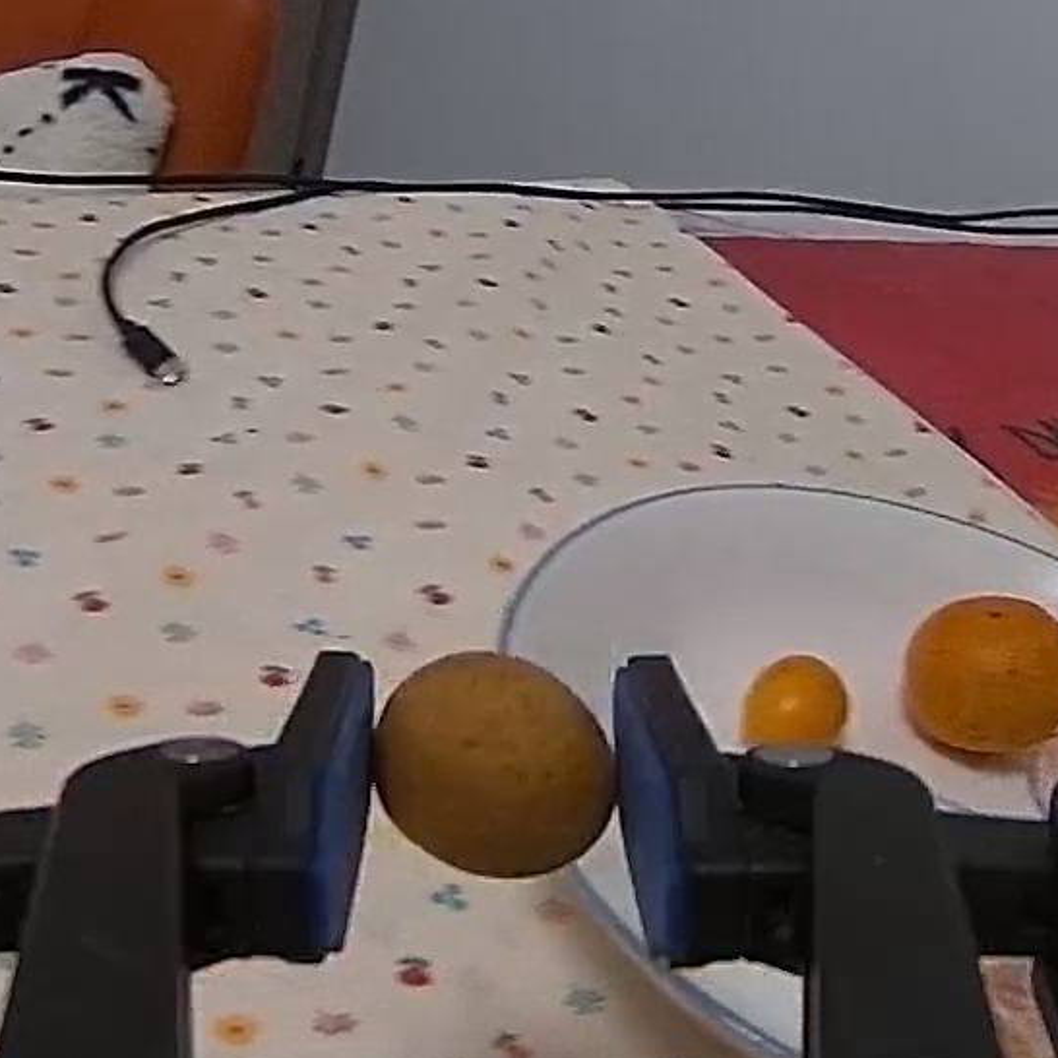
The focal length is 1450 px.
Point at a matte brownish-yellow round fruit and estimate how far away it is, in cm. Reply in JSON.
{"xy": [489, 746], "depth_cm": 13.6}
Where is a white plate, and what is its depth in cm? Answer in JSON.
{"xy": [725, 580], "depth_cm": 35.4}
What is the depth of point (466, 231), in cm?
59.6
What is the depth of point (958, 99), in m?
1.105
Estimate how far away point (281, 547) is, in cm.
36.6
